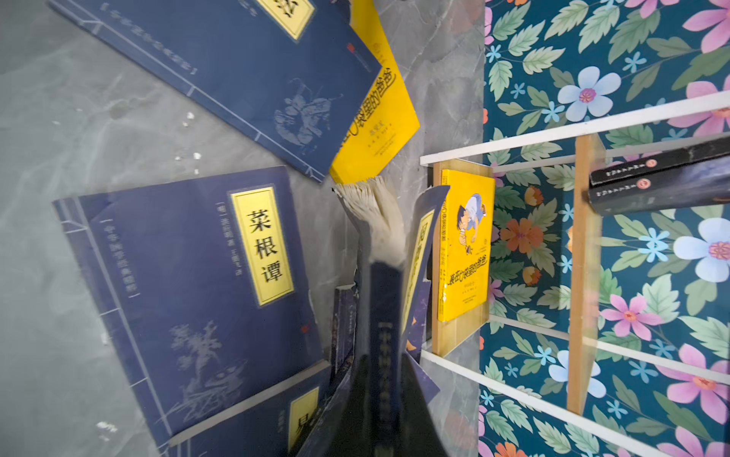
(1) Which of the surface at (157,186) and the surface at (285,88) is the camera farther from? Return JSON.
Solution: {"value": "surface at (285,88)"}
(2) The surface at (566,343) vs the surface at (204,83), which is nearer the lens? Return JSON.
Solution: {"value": "surface at (204,83)"}
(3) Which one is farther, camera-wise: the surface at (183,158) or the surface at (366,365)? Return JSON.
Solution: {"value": "surface at (183,158)"}
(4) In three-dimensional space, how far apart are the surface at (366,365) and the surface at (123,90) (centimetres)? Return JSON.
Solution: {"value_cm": 21.9}
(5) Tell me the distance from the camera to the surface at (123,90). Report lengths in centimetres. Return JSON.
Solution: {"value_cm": 16.4}
